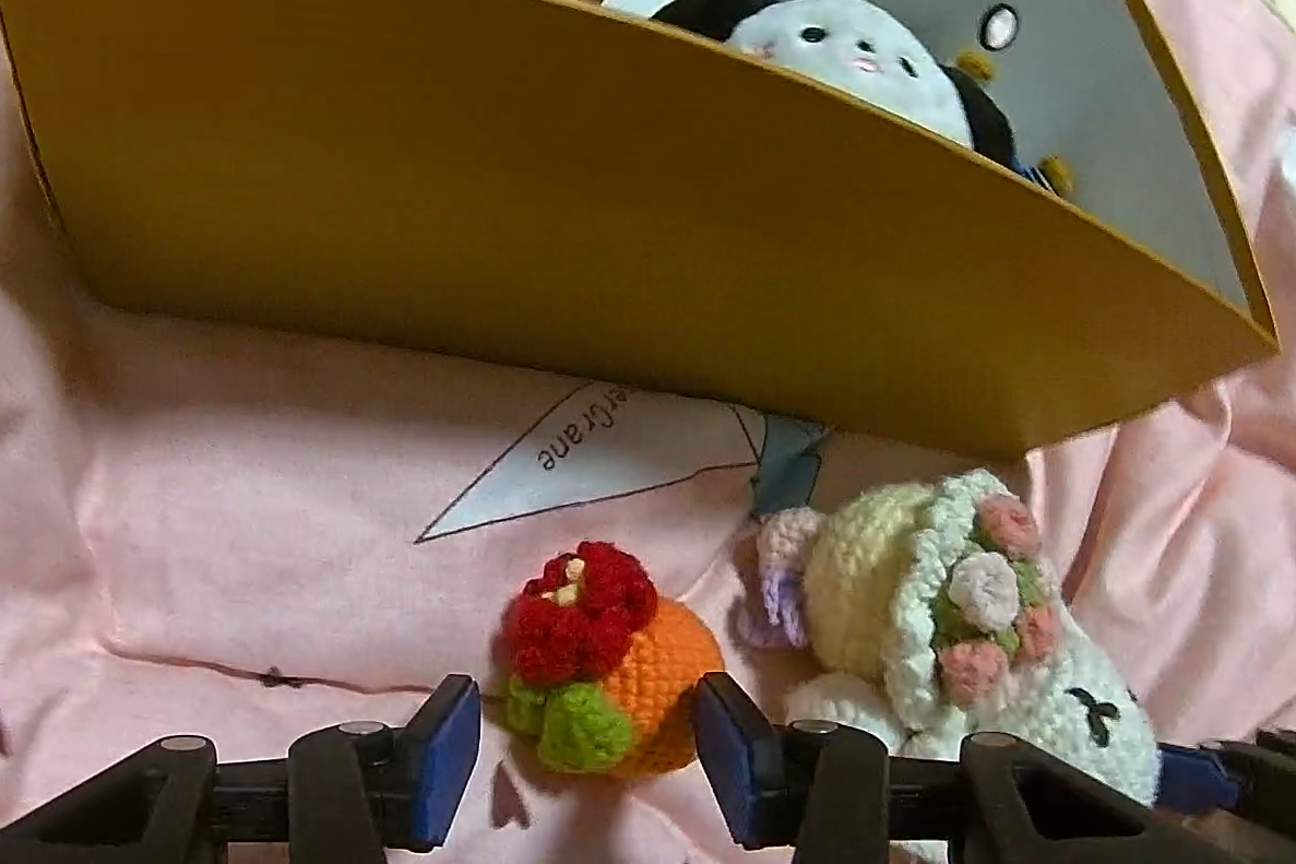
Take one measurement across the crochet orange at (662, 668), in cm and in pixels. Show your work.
Physical span ≈ 3.7 cm
Edge pixels: (631, 777), (682, 603)
Span in pixels = √((682 - 631)² + (777 - 603)²) = 181 px
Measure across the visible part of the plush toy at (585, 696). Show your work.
Physical span ≈ 4.0 cm
Edge pixels: (538, 748), (673, 601)
Span in pixels = √((673 - 538)² + (748 - 601)²) = 200 px
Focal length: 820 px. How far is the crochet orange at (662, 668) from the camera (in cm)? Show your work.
Depth = focal length × physical span / span in pixels = 820 × 3.7 / 181 = 16.8 cm
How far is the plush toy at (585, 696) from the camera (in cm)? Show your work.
Depth = focal length × physical span / span in pixels = 820 × 4.0 / 200 = 16.4 cm
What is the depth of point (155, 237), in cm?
14.5
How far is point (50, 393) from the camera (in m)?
0.139
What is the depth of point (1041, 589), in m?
0.175
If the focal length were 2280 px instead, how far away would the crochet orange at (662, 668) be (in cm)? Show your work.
Depth = focal length × physical span / span in pixels = 2280 × 3.7 / 181 = 46.6 cm
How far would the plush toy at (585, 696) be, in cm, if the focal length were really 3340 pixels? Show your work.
Depth = focal length × physical span / span in pixels = 3340 × 4.0 / 200 = 66.8 cm
